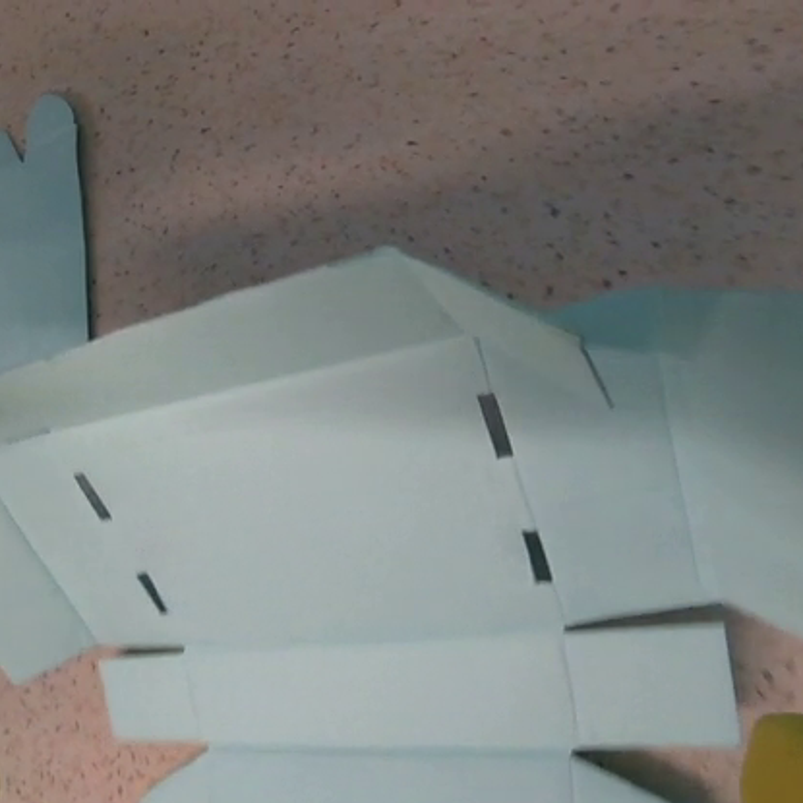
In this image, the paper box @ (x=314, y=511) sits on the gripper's left.
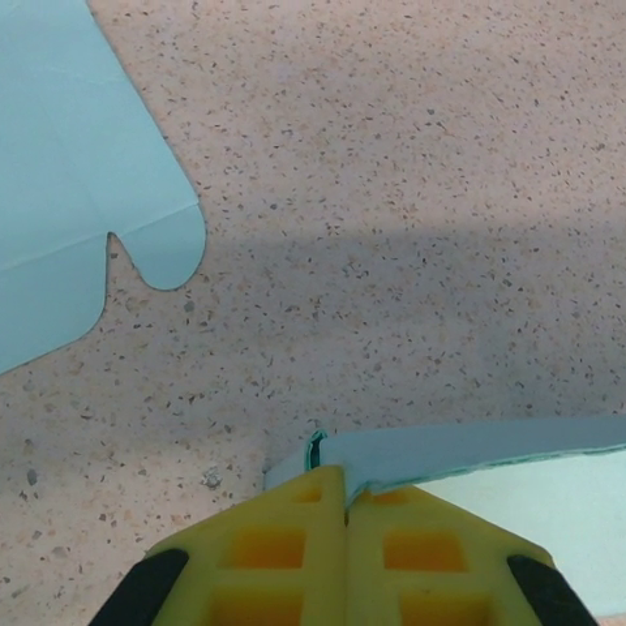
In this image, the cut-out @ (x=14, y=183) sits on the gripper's left.
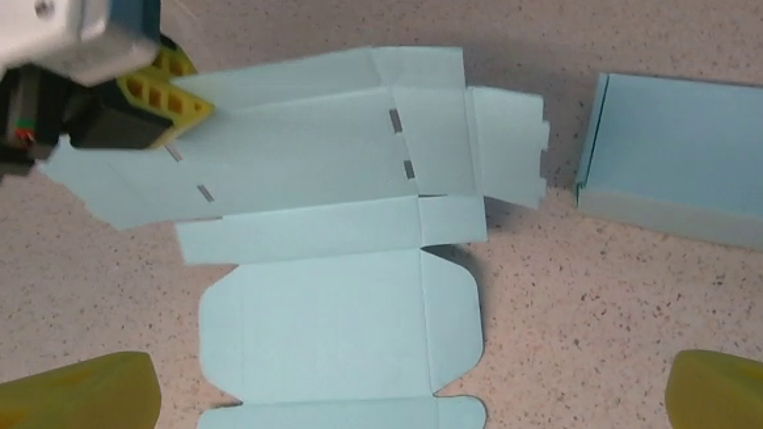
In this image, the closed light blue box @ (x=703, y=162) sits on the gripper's right.
